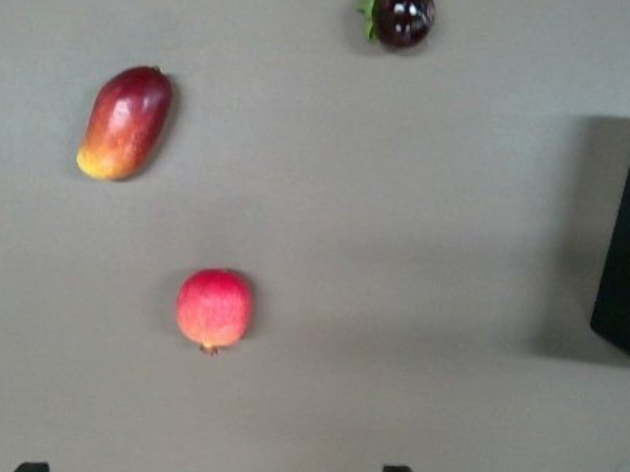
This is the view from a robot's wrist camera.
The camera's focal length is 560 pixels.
**A lid slides in horizontally and hides the dark purple fruit at (399, 12) only after hiding the red-yellow mango-like fruit at (132, 103). From which side of the image does it enter: left or right?
A: right
B: left**
B

**Asked which side of the red-yellow mango-like fruit at (132, 103) the dark purple fruit at (399, 12) is on, which answer would be the truth, right or left?
A: right
B: left**
A

**With y growing downward, would a filter keeping objects whose y is smaller than the y of the dark purple fruit at (399, 12) keep the red-yellow mango-like fruit at (132, 103)?
A: yes
B: no**
B

